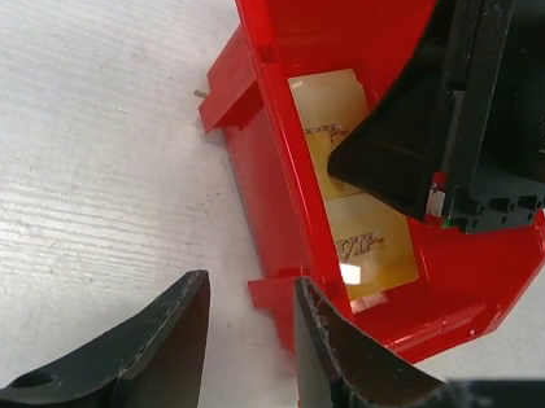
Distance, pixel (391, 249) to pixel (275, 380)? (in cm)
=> about 9.6 cm
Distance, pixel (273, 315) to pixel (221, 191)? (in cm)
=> about 6.9 cm
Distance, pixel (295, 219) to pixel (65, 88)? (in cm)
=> about 12.7 cm
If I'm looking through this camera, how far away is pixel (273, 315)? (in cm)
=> about 25.8 cm
